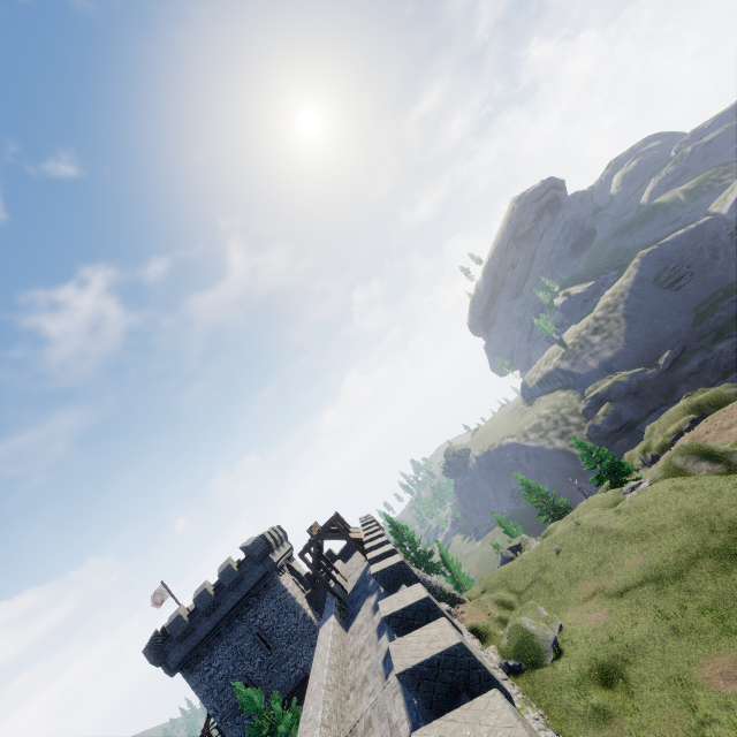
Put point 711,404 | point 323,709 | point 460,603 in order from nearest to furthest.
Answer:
point 323,709 → point 460,603 → point 711,404

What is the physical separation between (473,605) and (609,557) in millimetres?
12720

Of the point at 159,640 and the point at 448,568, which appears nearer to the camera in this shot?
the point at 159,640

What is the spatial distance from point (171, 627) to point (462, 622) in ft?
77.3

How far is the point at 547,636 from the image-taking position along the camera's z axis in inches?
897

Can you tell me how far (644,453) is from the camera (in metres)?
50.5

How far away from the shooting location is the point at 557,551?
33.2 metres

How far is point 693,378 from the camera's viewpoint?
7544cm

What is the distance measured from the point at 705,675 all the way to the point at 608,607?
7019 mm

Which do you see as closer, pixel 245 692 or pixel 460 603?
pixel 245 692

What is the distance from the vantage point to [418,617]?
943 centimetres

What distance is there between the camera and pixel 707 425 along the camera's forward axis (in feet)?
142

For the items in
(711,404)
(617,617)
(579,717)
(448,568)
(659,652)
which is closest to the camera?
(579,717)

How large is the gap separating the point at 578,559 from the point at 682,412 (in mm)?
31577

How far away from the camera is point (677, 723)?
52.2ft

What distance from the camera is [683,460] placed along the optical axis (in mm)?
29703

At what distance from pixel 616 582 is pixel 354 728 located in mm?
22657

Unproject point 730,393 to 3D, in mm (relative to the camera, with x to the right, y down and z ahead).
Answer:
(44257, 3026, 45031)

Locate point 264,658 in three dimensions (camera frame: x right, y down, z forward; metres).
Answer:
(-8.47, 23.53, 29.94)

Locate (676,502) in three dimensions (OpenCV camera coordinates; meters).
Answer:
(21.97, 9.57, 26.28)

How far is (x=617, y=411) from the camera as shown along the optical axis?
7638 centimetres

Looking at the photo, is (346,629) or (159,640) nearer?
(346,629)

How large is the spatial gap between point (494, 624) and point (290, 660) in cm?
1666
